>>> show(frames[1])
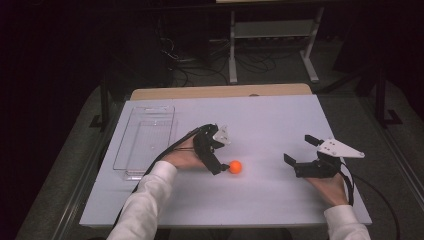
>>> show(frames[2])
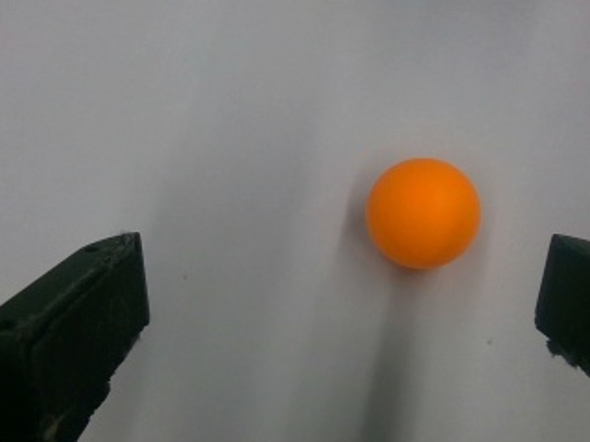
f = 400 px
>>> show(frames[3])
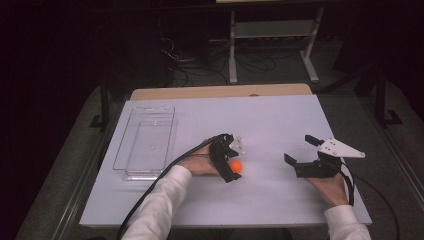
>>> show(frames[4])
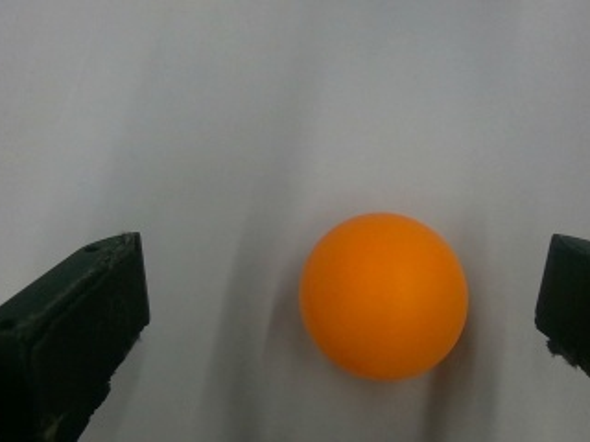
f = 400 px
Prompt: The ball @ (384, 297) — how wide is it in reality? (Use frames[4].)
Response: 1.5 inches.

